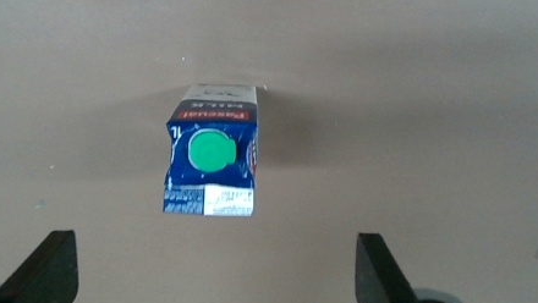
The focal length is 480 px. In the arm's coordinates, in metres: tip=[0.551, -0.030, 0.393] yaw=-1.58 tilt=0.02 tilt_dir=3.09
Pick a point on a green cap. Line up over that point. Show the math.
Green cap: at (210, 149)
Where the gripper would land: (233, 131)
Gap right in the image ≈ -0.017 m
Gap up in the image ≈ -0.012 m
Image right, in the arm's axes = (cos(yaw), sin(yaw)) = (cos(-1.58), sin(-1.58)) = (-0.009, -1.000)
Image up, in the arm's axes = (-sin(yaw), cos(yaw)) = (1.000, -0.009)
Move = gap right · image right + gap up · image up = -0.017 · (-0.009, -1.000) + (-0.012) · (1.000, -0.009) = (-0.012, 0.017) m
Target = tip + move = (0.551, -0.030) + (-0.012, 0.017) = (0.539, -0.013) m
Length of the move = √((-0.012)² + 0.017²) = 0.021 m
Already lined up (within 0.02 m)? 0.021 ≥ 0.02, so no
